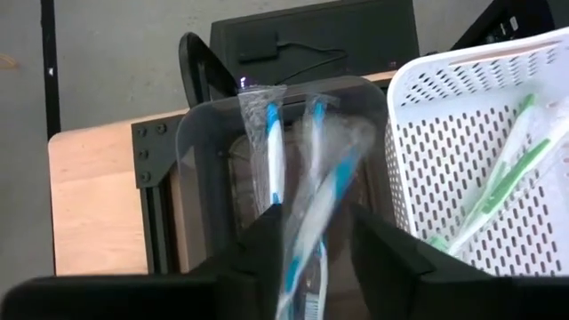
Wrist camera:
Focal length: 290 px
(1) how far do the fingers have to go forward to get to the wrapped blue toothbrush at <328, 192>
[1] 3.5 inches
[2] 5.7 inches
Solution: 1
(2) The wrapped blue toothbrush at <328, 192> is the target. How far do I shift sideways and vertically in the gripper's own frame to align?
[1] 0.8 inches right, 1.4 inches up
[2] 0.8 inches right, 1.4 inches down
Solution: 2
